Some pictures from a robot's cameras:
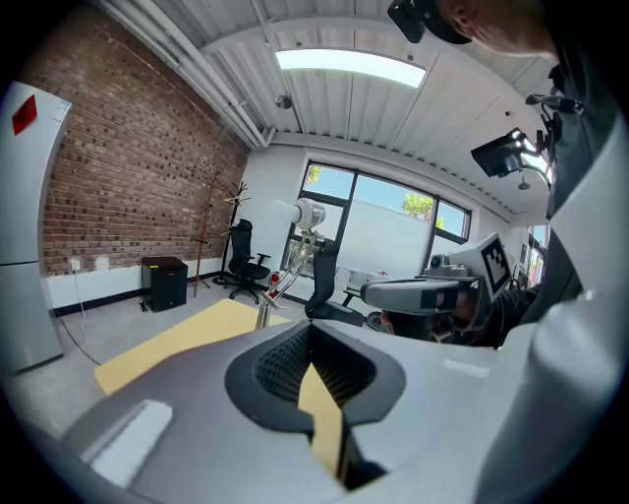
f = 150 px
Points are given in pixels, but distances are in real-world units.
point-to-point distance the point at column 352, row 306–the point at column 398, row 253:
1.29 meters
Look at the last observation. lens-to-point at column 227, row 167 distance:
2.15 meters
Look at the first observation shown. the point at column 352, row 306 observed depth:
2.44 meters
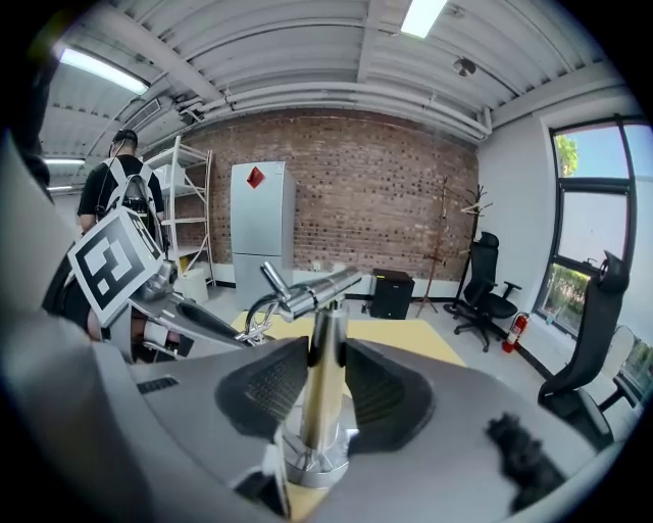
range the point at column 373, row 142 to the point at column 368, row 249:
1.39 meters
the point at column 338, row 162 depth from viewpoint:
1.69 meters
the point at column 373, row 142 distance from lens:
1.60 meters
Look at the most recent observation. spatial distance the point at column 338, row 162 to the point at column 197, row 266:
2.58 meters
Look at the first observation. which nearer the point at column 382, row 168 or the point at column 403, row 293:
the point at column 403, row 293
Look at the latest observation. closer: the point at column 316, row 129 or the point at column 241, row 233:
the point at column 241, row 233
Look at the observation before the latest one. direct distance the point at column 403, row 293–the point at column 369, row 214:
2.72 meters
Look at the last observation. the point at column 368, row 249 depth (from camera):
1.96 meters
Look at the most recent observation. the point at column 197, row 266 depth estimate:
2.01 meters
